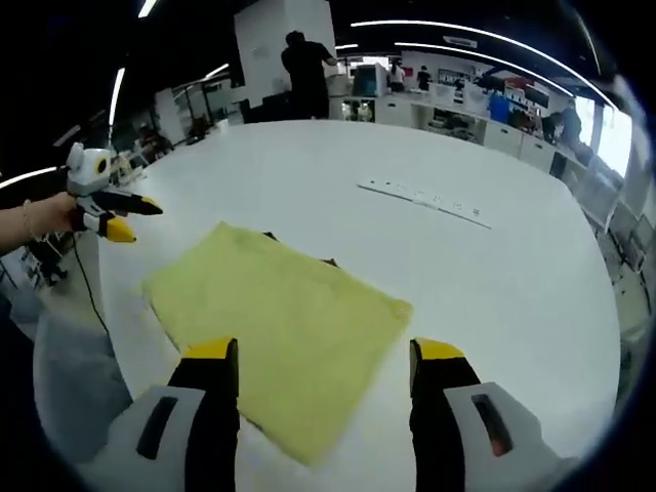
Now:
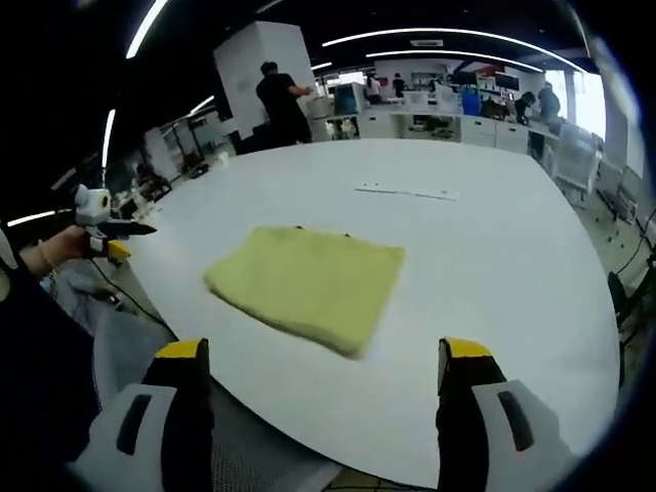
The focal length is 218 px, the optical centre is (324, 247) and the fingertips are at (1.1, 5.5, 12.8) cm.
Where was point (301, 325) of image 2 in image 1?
[248, 399]
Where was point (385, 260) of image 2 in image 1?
[380, 320]
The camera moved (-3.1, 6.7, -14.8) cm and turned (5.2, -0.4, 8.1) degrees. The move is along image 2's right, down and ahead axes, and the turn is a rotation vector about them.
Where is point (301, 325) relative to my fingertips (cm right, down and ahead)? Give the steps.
Match in image 1: (248, 399)
Lens distortion: too large to triangulate
Estimated depth ≈ 30.4 cm
Right of the camera ≈ -3.3 cm
Down from the camera ≈ 11.5 cm
Offset = (right, down, depth) - fingertips = (-3.3, 11.5, 30.4) - (1.1, 5.5, 12.8) = (-4.4, 6.0, 17.6) cm
Would closing now pinch that exact spot? no
